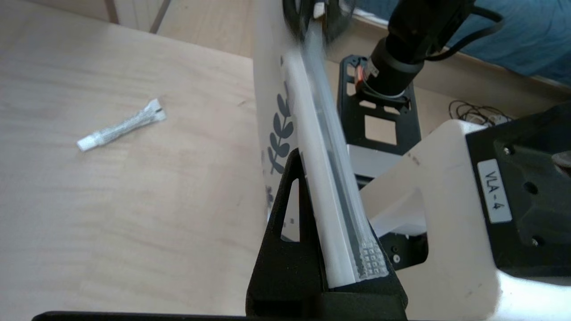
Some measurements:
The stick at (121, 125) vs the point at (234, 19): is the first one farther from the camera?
no
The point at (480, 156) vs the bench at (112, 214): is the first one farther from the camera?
no
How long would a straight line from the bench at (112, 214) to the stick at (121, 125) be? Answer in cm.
8 cm
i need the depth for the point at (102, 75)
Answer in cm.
28 cm
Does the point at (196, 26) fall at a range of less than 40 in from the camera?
no
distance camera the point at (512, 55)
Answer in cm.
131 cm
